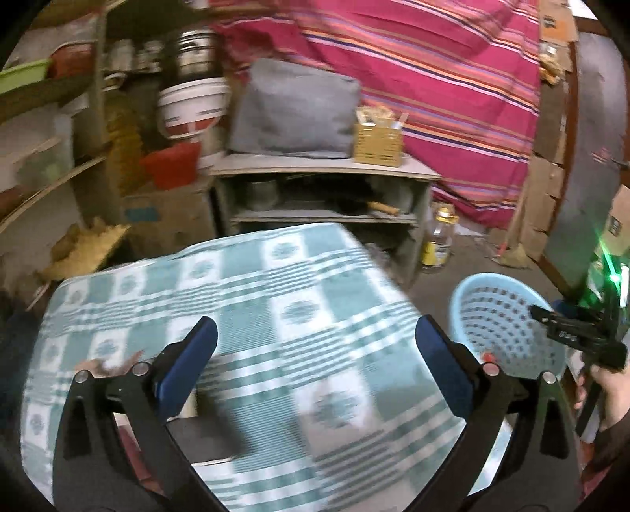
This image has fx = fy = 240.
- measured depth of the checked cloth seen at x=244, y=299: 36 cm
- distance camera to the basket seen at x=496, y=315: 38 cm
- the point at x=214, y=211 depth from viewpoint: 83 cm
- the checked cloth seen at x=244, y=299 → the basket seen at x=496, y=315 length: 48 cm
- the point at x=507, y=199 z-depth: 119 cm
